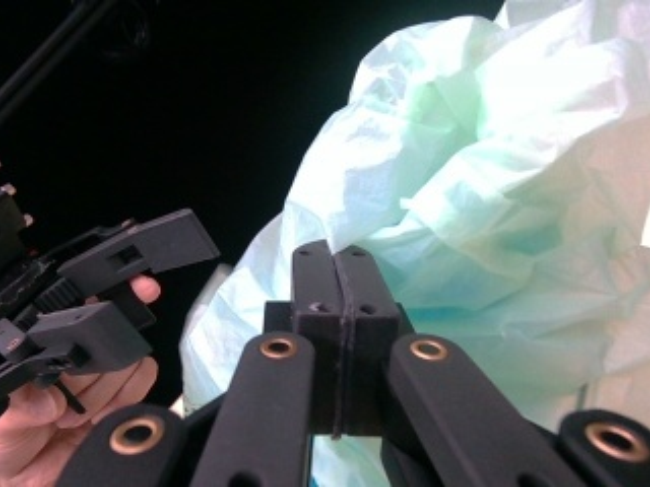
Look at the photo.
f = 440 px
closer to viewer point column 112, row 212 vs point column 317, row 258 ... point column 317, row 258
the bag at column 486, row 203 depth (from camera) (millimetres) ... 103
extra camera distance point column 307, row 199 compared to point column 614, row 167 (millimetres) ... 39
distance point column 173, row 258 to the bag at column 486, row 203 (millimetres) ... 148
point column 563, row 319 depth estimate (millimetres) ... 121
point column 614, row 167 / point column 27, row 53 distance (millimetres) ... 929
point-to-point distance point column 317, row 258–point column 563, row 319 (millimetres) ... 67
